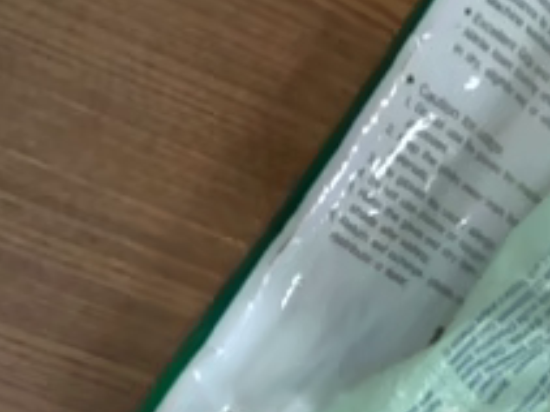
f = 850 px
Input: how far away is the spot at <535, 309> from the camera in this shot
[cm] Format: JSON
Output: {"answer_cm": 16.0}
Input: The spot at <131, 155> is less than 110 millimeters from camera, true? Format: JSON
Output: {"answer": false}
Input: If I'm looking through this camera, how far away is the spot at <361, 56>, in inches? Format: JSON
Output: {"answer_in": 7.5}
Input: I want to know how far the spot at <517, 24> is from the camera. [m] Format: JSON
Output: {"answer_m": 0.176}
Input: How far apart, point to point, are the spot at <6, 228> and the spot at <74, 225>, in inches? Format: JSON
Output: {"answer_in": 0.6}
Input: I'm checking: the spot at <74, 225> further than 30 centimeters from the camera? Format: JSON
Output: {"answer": false}
